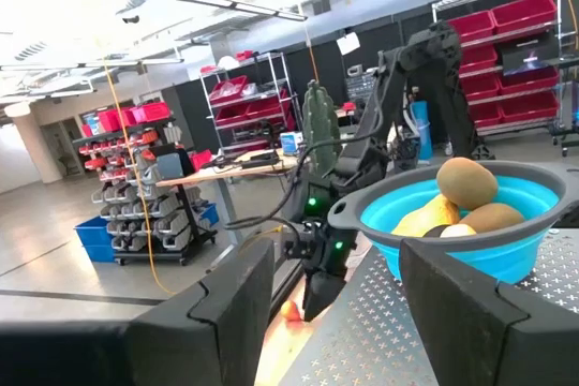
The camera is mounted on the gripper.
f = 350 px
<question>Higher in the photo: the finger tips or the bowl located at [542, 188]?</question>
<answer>the bowl located at [542, 188]</answer>
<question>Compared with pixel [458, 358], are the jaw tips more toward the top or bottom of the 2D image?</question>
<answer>top</answer>
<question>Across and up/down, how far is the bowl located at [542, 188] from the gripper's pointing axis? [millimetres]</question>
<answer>216 to the right, then 51 down</answer>
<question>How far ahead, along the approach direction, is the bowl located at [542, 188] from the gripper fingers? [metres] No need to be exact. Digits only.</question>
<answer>0.22</answer>
